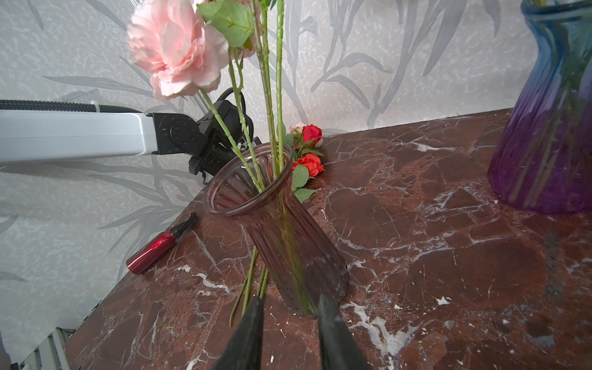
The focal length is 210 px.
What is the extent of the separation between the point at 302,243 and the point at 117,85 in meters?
0.750

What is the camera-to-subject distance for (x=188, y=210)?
0.687 meters

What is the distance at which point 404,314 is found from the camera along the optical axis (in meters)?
0.252

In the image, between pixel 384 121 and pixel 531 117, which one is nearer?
pixel 531 117

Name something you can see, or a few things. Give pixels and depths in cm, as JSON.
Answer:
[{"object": "red bottle", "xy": [153, 250], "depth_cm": 53.9}]

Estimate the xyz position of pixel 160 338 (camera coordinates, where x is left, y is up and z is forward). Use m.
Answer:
(0.232, -0.258, 0.378)

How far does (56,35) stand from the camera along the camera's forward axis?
0.531 m

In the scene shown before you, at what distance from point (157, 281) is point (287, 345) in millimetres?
378

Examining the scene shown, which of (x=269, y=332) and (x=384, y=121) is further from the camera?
(x=384, y=121)

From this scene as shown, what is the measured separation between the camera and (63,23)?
539 mm

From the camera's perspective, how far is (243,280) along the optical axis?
0.391 m

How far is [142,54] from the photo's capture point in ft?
0.508

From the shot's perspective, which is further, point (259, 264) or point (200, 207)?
point (200, 207)

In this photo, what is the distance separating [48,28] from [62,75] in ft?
0.337

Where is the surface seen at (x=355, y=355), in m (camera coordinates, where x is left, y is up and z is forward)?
(-0.020, -0.046, 0.061)

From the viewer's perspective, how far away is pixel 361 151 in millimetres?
516

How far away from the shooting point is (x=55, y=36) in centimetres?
53.0

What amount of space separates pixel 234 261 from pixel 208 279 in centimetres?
6.2
